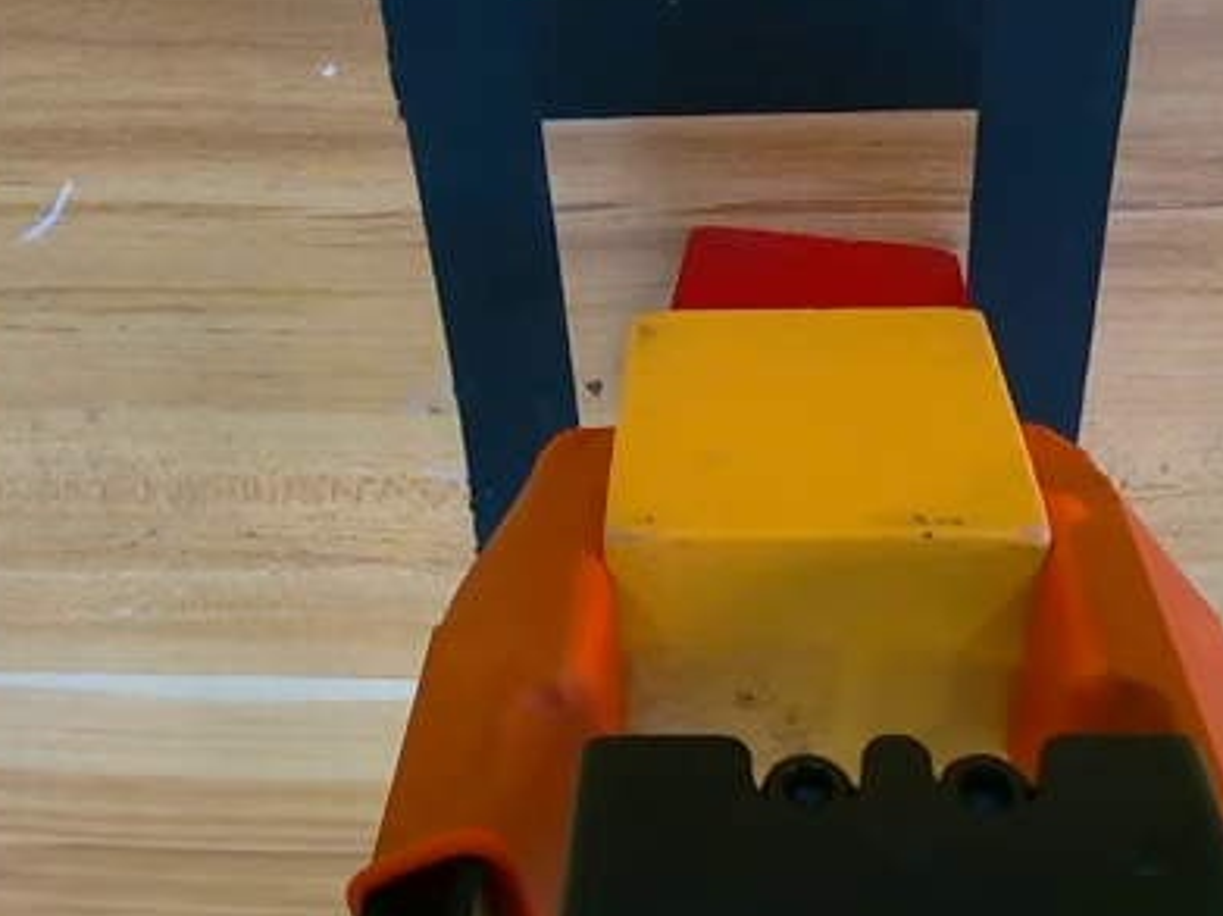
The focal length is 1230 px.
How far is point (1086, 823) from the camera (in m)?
0.076
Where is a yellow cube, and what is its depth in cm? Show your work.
Pixel: (824, 523)
Edges: (608, 539), (1046, 539)
Apparent span = 1046 - 608 = 438 px
Actual span ~ 4.2 cm
Distance = focal length * actual span / apparent span = 1230 * 4.2 / 438 = 11.8 cm
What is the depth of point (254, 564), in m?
0.221
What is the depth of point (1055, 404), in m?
0.196
